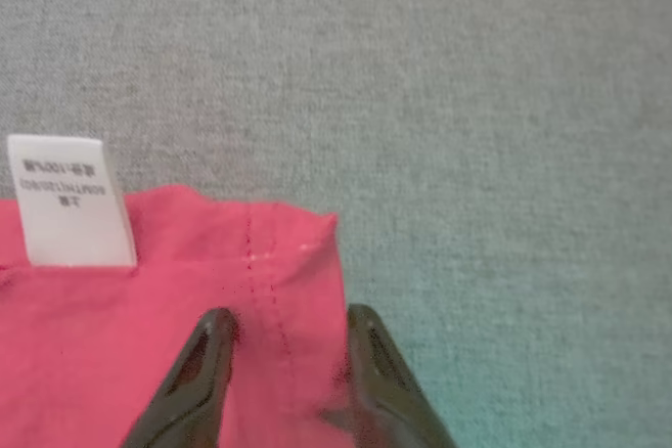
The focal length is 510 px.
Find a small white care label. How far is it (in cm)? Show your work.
Pixel: (66, 191)
Edge pixels: (59, 138), (83, 265)
Apparent size = √((83 - 59)² + (265 - 138)²) = 129 px
True size ≈ 2.9 cm
Distance = focal length × true size / apparent size = 510 × 2.9 / 129 = 11.5 cm
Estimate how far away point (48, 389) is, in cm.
11.3
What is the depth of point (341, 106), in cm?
15.1
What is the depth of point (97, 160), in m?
0.106
